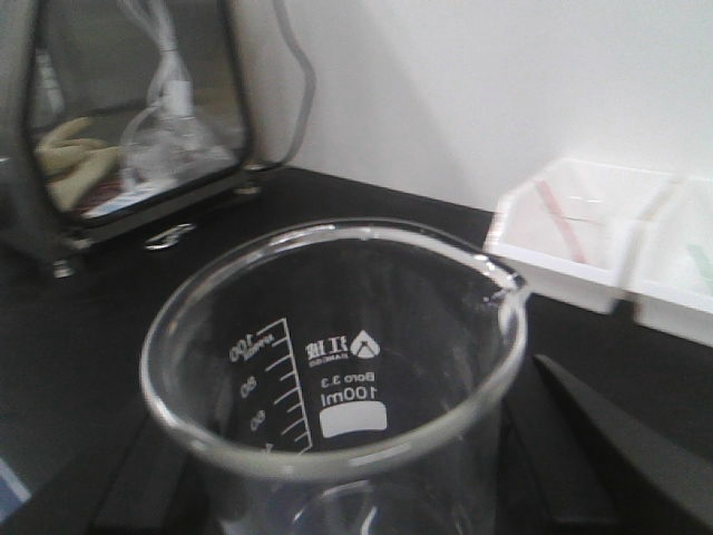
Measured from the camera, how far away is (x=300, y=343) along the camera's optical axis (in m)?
0.13

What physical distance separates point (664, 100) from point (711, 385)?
37.6 cm

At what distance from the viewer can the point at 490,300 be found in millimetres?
110

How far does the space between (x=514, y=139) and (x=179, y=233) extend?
559mm

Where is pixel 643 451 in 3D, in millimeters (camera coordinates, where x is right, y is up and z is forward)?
(38, -27, 74)

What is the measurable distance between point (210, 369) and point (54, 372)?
59.8 centimetres

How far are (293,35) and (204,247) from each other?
1.526ft

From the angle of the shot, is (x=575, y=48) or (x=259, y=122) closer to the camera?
(x=575, y=48)

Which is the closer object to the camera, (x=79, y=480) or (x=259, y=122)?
(x=79, y=480)

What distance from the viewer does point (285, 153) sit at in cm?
119.1

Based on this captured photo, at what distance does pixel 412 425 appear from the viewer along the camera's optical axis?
0.13m

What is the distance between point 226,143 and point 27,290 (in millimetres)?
414

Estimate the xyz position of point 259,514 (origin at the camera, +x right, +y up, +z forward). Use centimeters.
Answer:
(-1.4, -3.8, 7.8)

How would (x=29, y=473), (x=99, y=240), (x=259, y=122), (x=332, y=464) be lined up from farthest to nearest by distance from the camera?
(x=259, y=122) → (x=99, y=240) → (x=29, y=473) → (x=332, y=464)

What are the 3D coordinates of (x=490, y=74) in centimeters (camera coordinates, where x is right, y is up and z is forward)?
(20.7, 26.9, 84.8)

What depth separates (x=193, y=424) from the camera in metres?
0.09

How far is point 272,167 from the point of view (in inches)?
43.79

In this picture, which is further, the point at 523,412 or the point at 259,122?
the point at 259,122

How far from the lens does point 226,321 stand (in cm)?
11.2

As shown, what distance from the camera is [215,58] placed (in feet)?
3.17

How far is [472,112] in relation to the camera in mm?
891

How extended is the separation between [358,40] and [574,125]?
1.334 ft

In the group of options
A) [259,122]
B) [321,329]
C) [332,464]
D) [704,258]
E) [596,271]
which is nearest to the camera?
[332,464]
